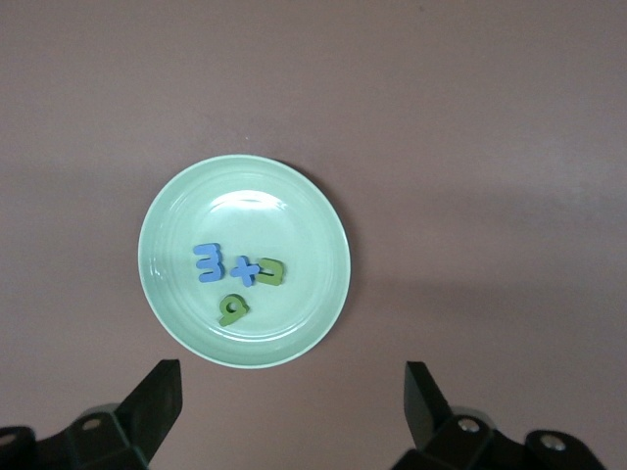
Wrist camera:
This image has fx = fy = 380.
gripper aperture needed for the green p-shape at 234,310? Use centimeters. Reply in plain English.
Looks like 2.8 centimeters.
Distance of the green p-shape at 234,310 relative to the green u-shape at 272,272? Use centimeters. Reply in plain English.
My estimate is 5.6 centimeters.
